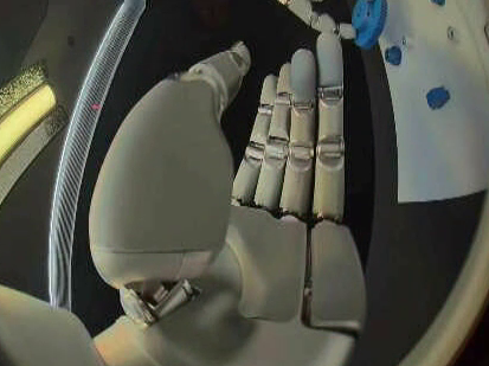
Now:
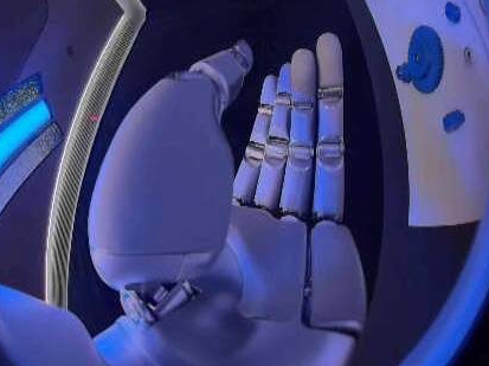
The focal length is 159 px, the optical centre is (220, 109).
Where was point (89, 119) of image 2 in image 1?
[90, 107]
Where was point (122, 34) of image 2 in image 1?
[122, 23]
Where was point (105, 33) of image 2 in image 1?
[106, 22]
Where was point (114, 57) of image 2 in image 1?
[114, 45]
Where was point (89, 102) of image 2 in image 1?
[90, 91]
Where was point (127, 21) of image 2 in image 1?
[127, 10]
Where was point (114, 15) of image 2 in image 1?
[114, 4]
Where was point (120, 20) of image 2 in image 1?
[120, 9]
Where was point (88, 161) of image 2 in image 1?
[89, 150]
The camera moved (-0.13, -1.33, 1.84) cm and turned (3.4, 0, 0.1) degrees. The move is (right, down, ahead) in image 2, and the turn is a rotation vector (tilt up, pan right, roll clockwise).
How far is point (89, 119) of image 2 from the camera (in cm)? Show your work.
Match in image 1: (90, 107)
Lens distortion: too large to triangulate
Depth ≈ 117.0 cm
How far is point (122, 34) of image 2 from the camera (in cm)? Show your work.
Match in image 1: (122, 23)
Lens distortion: too large to triangulate
Depth ≈ 134.9 cm
